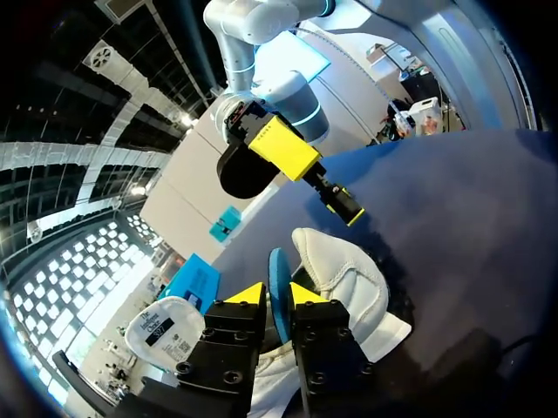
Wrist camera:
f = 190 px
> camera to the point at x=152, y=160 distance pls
~17.5 feet
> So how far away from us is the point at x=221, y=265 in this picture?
~2.5 feet
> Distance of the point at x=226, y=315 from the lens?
~0.2 feet
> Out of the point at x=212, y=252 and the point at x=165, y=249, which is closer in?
the point at x=212, y=252
